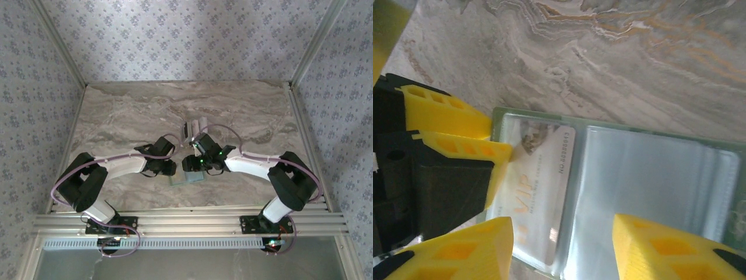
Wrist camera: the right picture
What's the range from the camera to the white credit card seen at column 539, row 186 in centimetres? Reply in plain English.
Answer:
The camera is separated from the white credit card seen at column 539, row 186 by 14.7 cm.
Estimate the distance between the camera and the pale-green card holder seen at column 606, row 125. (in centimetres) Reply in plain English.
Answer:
The picture puts the pale-green card holder seen at column 606, row 125 at a depth of 13.1 cm.
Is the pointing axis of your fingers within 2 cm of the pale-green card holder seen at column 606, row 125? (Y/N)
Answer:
N
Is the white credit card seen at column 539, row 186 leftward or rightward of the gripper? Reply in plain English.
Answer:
The white credit card seen at column 539, row 186 is positioned to the gripper's left.
